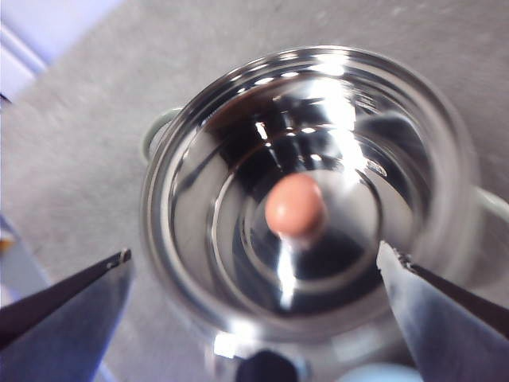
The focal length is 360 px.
[request] Test: the brown egg located at (294, 207) width greater than 10 centimetres?
A: No B: Yes
[reply] A
[request] How far away does the brown egg located at (294, 207) sit from the point where this was shot?
A: 29.6 centimetres B: 55.5 centimetres
[reply] A
